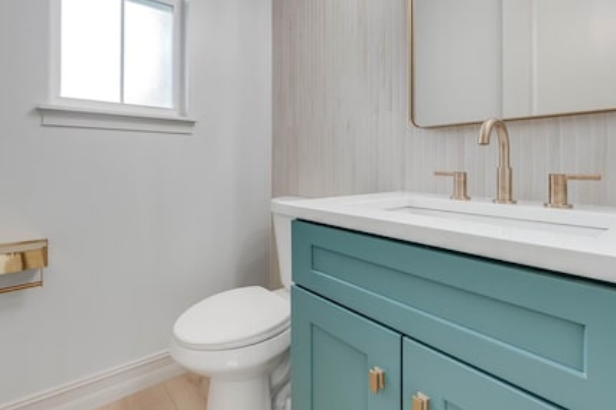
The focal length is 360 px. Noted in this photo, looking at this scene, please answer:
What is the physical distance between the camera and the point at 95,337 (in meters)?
1.38

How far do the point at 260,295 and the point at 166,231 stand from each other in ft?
1.68

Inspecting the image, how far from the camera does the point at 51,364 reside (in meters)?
1.28

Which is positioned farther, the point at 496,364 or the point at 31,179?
the point at 31,179

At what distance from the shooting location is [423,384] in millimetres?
728

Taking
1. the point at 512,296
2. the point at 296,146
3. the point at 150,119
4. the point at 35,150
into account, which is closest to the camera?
the point at 512,296

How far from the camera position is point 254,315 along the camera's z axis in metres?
1.26

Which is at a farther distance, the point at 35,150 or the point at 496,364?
the point at 35,150

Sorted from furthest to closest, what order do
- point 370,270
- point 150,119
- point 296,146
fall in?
point 296,146 > point 150,119 > point 370,270

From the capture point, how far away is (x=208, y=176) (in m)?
1.67

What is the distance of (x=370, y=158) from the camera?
1.48 meters

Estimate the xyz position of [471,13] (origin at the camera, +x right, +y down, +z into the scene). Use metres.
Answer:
(0.50, -0.61, 1.16)

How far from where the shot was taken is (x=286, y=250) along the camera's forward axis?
144 centimetres

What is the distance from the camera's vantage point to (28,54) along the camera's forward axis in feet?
3.55

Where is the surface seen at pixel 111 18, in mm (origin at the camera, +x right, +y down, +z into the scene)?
(-833, -792, 1334)

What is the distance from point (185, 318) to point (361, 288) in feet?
2.28

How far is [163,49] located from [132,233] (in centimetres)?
85

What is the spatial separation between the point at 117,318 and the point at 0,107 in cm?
92

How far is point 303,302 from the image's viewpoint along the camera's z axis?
3.11ft

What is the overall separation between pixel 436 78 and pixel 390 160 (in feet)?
1.08

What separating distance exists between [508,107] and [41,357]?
1766mm

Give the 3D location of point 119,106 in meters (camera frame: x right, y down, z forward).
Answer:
(-0.79, -0.41, 1.36)
